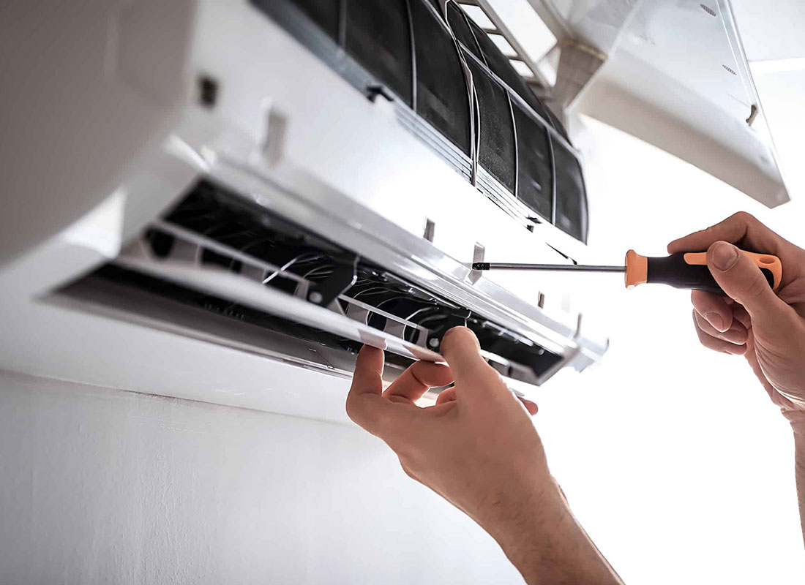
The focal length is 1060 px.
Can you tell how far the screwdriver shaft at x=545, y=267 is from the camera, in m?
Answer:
0.704
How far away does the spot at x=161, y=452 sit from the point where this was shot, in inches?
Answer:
30.8
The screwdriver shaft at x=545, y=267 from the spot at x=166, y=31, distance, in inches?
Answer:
12.5
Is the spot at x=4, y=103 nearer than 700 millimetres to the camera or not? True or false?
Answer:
True.
